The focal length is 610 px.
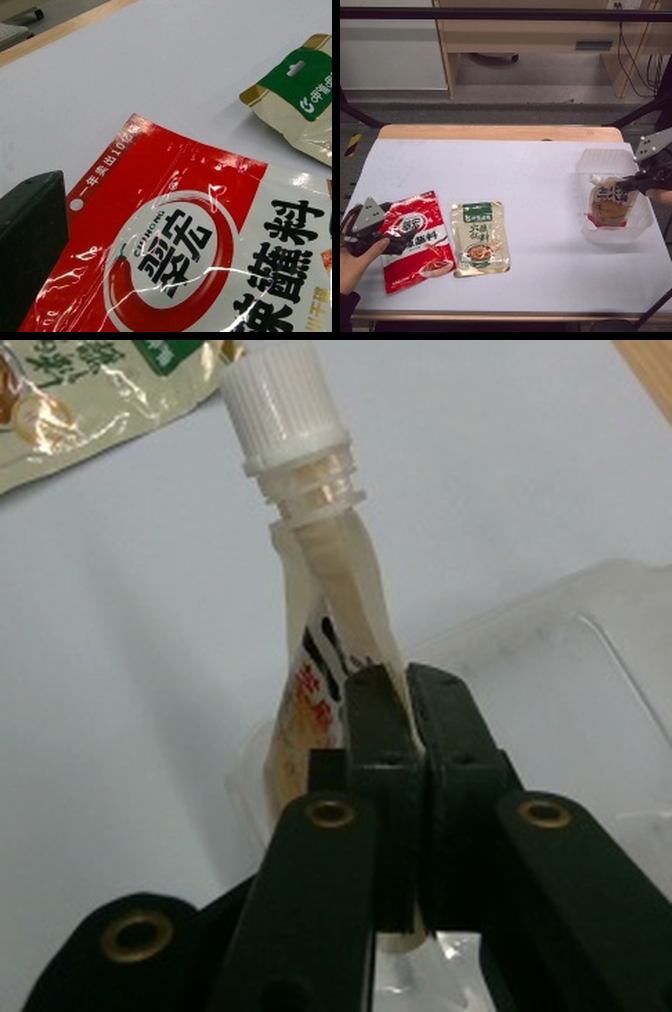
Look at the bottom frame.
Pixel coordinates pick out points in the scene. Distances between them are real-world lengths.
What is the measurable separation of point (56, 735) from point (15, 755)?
2.0cm

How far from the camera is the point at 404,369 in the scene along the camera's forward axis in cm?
37.2

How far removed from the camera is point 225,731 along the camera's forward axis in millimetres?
299

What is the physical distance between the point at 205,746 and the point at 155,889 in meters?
0.068

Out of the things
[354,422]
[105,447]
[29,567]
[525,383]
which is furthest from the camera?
[525,383]

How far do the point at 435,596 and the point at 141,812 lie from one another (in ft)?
0.611

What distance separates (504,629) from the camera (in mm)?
332

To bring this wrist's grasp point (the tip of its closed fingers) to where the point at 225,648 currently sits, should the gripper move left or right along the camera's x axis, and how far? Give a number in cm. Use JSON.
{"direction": "left", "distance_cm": 6.7}

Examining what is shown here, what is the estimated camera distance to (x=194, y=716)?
0.981ft

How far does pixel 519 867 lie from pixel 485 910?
0.052 feet

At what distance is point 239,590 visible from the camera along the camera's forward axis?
0.320 m

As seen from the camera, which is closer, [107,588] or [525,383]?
[107,588]

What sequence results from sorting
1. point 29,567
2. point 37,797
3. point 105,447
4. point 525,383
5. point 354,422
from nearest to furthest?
point 37,797 < point 29,567 < point 105,447 < point 354,422 < point 525,383

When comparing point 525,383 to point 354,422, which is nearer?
point 354,422

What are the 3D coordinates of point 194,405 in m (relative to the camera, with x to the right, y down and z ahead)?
(-0.080, -0.153, 0.345)

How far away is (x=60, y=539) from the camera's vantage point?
1.037 ft

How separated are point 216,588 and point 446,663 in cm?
12.7

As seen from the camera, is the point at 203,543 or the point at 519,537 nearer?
the point at 203,543

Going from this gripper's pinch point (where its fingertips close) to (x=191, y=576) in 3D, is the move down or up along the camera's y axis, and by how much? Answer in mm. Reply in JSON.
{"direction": "up", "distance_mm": 58}

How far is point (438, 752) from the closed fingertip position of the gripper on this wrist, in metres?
0.032

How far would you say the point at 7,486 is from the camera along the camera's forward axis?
0.314 metres

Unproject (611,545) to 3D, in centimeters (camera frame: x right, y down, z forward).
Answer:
(16.3, -7.7, 35.4)

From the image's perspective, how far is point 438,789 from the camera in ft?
0.253

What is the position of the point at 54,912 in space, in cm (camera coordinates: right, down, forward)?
(-12.4, 10.4, 26.8)

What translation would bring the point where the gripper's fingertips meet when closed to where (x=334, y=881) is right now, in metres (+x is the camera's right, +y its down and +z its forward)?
(-0.011, 0.014, -0.052)

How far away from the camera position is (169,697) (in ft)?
0.985

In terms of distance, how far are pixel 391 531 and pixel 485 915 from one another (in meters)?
0.286
